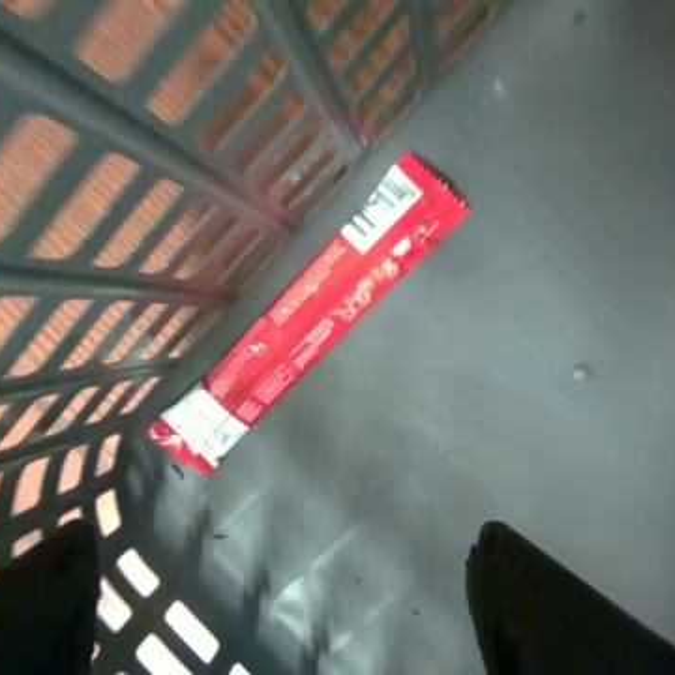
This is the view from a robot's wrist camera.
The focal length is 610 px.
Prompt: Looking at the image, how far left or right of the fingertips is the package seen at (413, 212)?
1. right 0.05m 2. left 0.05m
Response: 1

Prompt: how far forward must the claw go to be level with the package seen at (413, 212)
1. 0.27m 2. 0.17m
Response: 2

